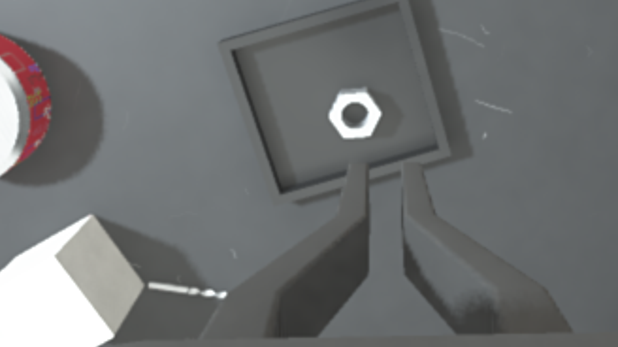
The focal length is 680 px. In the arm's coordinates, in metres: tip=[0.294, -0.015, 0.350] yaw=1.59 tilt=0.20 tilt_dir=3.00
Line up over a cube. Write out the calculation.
Cube: at (59, 298)
Where the gripper would land: (369, 31)
Error right in the image ≈ -0.170 m
Error up in the image ≈ -0.135 m
Image right, in the arm's axes = (cos(yaw), sin(yaw)) = (cos(1.59), sin(1.59)) = (-0.019, 1.000)
Image up, in the arm's axes = (-sin(yaw), cos(yaw)) = (-1.000, -0.019)
Move = error right × image right + error up × image up = -0.170 × (-0.019, 1.000) + (-0.135) × (-1.000, -0.019) = (0.138, -0.167) m
Goal = tip + move = (0.294, -0.015) + (0.138, -0.167) = (0.432, -0.182) m
Length of the move = √(0.138² + (-0.167)²) = 0.217 m
Lined up before moving (within 0.02 m)? 0.217 ≥ 0.02, so no
